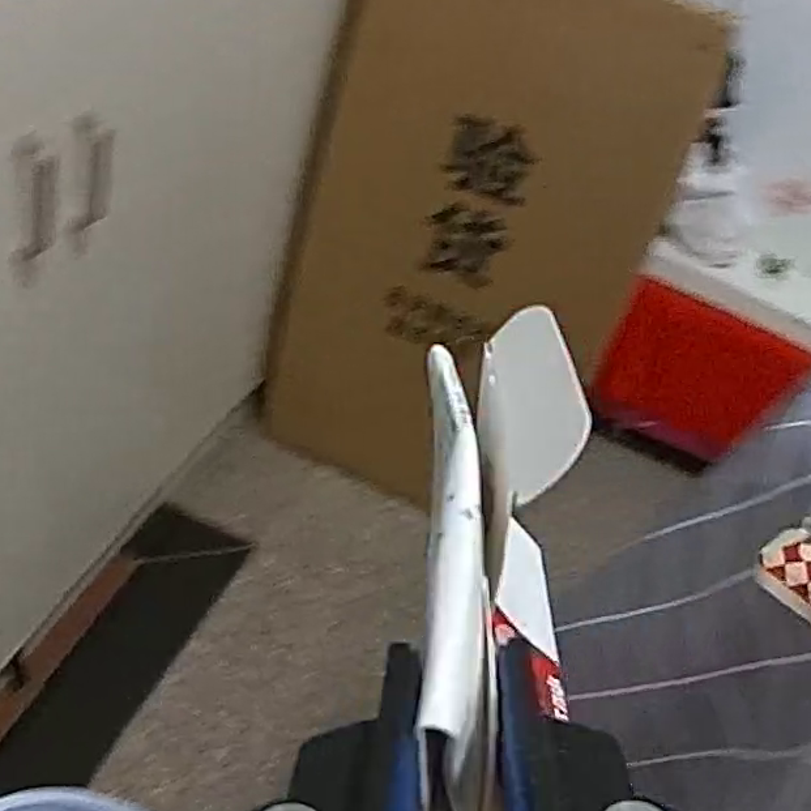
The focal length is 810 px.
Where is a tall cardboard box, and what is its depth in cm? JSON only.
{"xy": [520, 90], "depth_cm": 88.1}
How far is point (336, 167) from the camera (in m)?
0.998
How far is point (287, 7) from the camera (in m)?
0.762
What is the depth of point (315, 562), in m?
1.123
